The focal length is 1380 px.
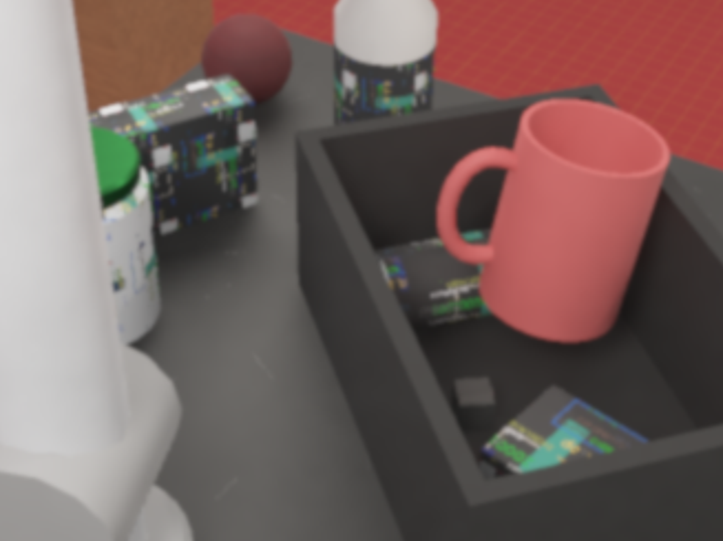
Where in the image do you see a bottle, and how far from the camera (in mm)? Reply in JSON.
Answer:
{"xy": [383, 34], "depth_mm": 879}

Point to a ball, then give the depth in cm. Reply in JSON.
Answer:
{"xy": [248, 56], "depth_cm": 101.2}

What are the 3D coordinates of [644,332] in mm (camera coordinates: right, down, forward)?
(175, 38, 847)

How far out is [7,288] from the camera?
1.777 ft

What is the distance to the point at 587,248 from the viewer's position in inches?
29.25

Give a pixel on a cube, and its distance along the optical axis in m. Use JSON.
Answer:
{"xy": [474, 402], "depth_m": 0.787}

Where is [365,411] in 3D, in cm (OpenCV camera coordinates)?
(0.3, 7.9, 77.4)

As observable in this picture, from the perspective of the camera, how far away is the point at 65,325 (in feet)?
1.844

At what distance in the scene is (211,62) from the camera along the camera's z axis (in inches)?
40.30

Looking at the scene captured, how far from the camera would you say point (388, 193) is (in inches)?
33.89

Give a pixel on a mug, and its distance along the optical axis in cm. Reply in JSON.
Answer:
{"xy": [562, 217], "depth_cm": 73.5}

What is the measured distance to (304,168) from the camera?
0.818 meters

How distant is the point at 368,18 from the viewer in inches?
34.60

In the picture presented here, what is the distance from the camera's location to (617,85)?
2.819 meters
